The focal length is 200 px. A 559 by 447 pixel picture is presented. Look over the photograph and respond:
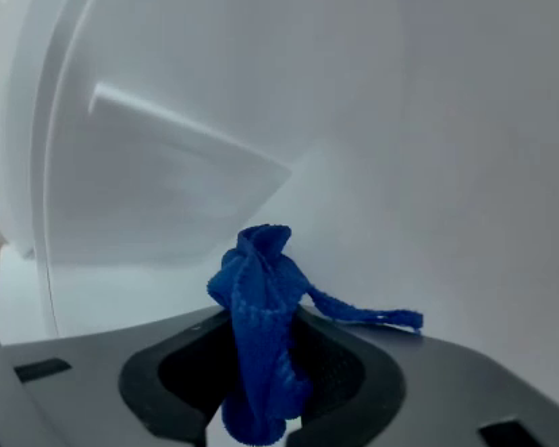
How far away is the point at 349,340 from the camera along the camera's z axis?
0.070 m

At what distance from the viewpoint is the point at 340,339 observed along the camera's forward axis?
0.071 meters

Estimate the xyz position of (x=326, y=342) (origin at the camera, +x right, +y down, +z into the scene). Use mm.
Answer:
(18, 47, 75)

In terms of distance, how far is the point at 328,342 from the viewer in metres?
0.073

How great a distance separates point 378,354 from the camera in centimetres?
6.1

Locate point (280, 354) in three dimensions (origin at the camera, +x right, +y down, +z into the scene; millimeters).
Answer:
(1, 60, 86)

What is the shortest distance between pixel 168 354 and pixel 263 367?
45 millimetres

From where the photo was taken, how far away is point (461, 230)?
0.099m

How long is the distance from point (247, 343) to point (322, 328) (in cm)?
3.3

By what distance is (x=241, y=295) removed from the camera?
8.8 cm

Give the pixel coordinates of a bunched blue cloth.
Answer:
[263,313]

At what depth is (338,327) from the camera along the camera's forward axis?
0.080 meters

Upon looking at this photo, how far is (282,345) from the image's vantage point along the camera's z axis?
0.286 ft

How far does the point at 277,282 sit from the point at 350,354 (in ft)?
0.159
